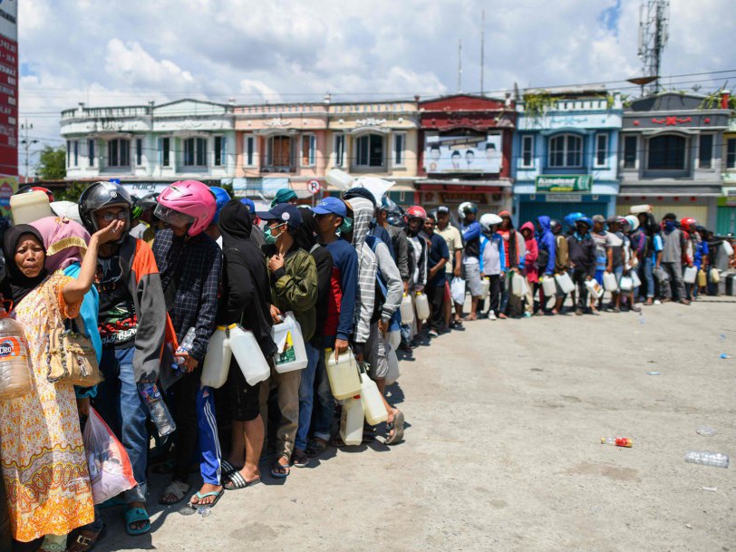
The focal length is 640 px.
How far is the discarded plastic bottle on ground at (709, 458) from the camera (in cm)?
499.6
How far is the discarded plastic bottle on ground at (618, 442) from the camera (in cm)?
538.3
